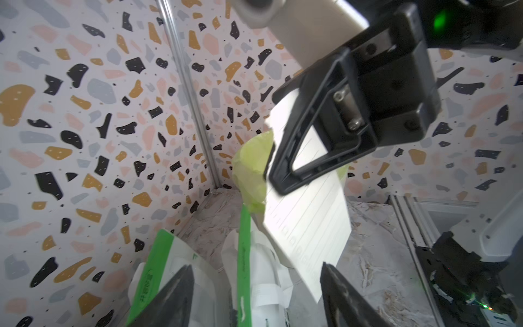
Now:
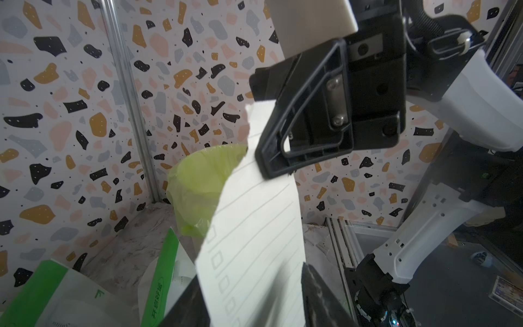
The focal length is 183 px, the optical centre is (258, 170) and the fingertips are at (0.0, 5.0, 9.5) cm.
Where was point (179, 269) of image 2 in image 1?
[255, 237]
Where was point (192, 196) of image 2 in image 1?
[257, 177]
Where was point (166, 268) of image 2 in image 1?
[246, 236]
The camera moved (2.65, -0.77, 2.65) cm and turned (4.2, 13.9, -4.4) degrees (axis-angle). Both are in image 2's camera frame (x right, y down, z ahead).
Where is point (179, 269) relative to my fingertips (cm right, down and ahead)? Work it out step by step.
In image 1: (255, 237)
Lens distortion: small
Corrected for the turn = (255, 237) rotated by (-4.2, -13.9, 4.4) degrees = (203, 253)
Parallax in x = 203 - 179 = 24 px
Pixels from centre = 203 - 258 = -55 px
Depth = (focal length · move right - pixels from centre · move ahead) / parallax = (183 · 2.65 - (-55) · 2.65) / 24 = (484.95 - (-145.75)) / 24 = 630.7 / 24 = 26.3 cm
Right of the camera ≈ -11.2 cm
Down from the camera ≈ 13.2 cm
Offset = (right, down, depth) - fingertips = (-11.2, 13.2, 26.3) - (0.0, 5.0, 9.5) = (-11.2, 8.2, 16.8) cm
Would the fingertips close on that exact spot? no
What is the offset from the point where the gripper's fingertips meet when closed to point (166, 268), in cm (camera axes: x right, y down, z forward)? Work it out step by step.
In image 1: (246, 236)
Lens distortion: small
Corrected for the turn = (246, 236) rotated by (-4.2, -13.9, 4.4) degrees = (193, 253)
Parallax in x = 193 - 166 = 27 px
Pixels from centre = 193 - 258 = -65 px
Depth = (focal length · move right - pixels from centre · move ahead) / parallax = (183 · 2.65 - (-65) · 2.65) / 27 = (484.95 - (-172.25)) / 27 = 657.2 / 27 = 24.3 cm
Right of the camera ≈ -12.2 cm
Down from the camera ≈ 12.2 cm
Offset = (right, down, depth) - fingertips = (-12.2, 12.2, 24.3) - (0.0, 5.0, 9.5) = (-12.2, 7.2, 14.8) cm
Would the fingertips close on that exact spot? no
